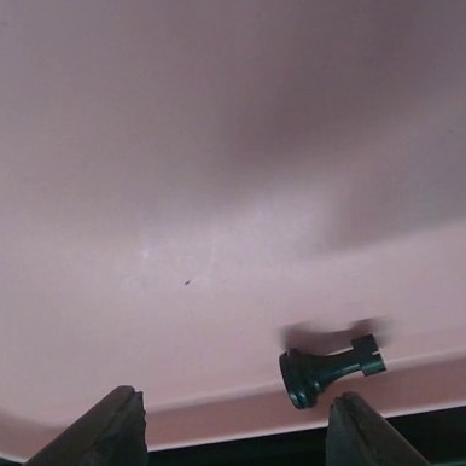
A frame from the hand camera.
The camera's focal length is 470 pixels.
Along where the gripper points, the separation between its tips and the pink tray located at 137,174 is 4.8 centimetres.
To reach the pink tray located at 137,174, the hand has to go left.
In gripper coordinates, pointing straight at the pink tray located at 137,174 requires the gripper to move up.
